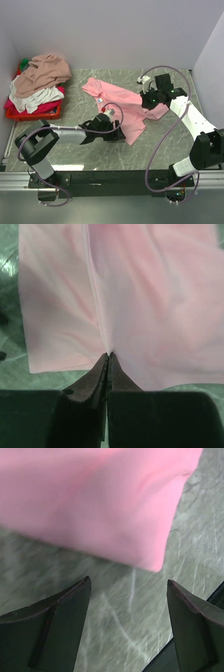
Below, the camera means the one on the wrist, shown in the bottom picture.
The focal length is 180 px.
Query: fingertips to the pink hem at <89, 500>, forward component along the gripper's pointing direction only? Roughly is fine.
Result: Around 4 cm to go.
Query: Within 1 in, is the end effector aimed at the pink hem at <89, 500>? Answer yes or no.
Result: no
